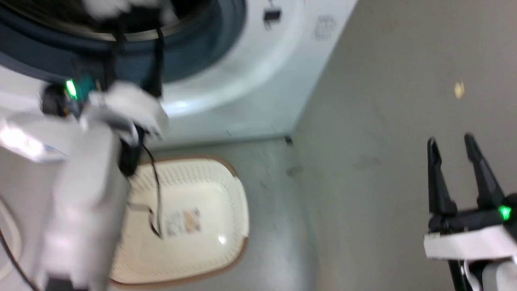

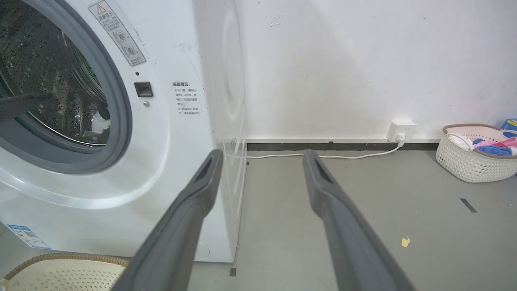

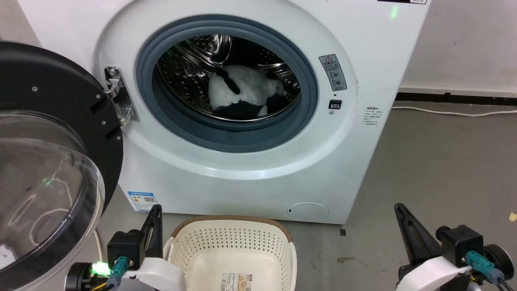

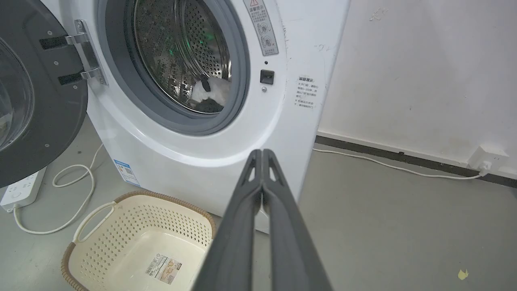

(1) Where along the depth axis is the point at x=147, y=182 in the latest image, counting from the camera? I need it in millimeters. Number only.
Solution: 663
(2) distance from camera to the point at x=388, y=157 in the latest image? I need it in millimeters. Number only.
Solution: 882
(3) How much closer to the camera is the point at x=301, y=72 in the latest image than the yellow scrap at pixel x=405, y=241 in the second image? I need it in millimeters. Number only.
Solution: 291
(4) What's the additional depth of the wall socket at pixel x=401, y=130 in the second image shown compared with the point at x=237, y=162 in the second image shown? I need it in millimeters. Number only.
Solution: 299
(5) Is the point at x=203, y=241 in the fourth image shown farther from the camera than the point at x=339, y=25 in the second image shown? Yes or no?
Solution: no
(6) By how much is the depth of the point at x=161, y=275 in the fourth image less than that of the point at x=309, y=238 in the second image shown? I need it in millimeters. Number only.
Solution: 96
